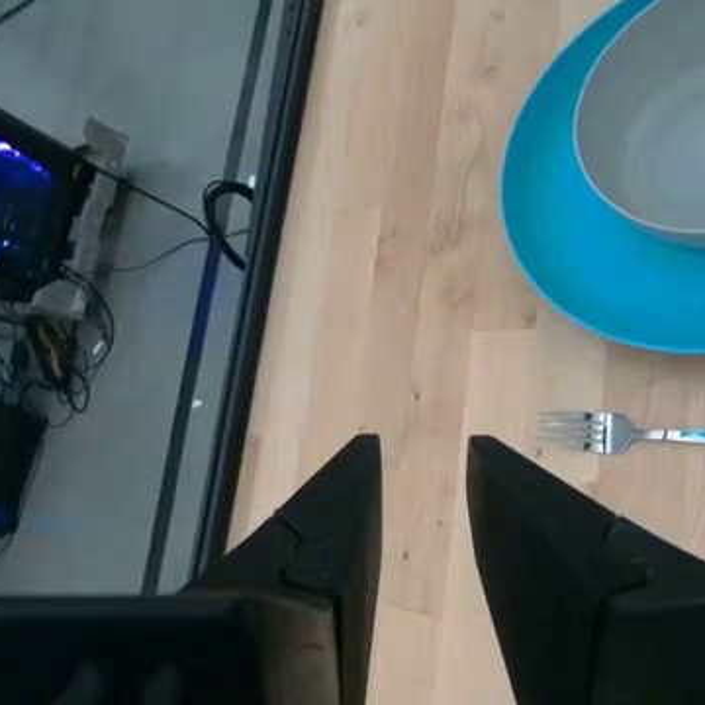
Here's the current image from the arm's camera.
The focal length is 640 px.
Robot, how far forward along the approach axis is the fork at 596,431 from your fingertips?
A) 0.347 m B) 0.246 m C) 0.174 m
B
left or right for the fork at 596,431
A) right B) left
A
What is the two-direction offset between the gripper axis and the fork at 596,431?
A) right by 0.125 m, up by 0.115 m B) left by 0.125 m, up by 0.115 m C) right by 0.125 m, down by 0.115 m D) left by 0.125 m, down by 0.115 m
C
